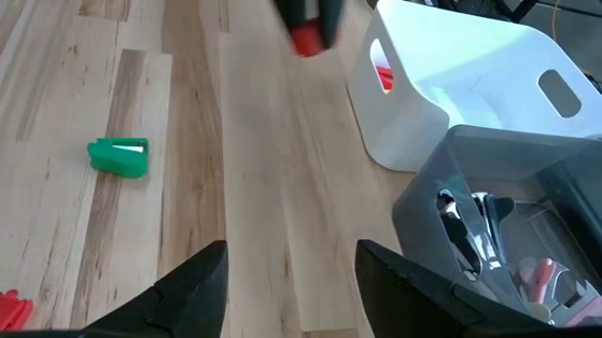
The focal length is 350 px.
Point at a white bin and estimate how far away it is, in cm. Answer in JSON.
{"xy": [486, 74], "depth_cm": 38.0}
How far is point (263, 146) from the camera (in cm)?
28.7
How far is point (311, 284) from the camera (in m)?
0.232
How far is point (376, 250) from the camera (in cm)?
9.4
